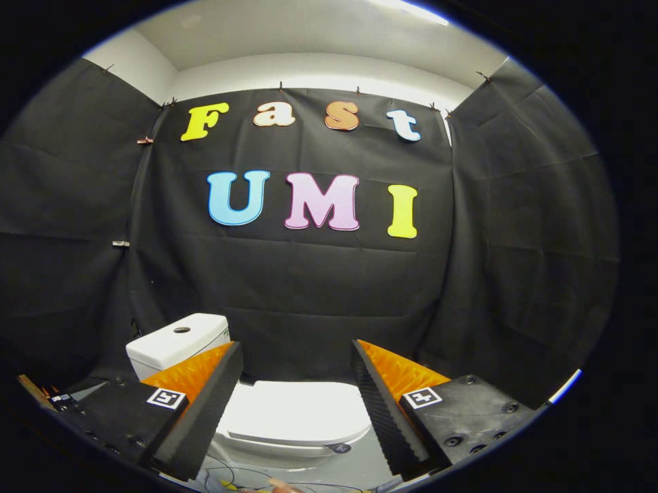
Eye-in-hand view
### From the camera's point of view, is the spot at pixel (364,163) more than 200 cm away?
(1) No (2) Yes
(1)

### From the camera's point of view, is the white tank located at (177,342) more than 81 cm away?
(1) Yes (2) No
(2)

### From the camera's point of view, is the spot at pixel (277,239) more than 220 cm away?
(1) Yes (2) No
(2)

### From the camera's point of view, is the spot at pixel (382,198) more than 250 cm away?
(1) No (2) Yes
(1)

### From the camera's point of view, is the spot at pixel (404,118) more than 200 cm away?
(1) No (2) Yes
(1)

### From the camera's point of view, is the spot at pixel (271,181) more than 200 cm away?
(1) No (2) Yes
(1)

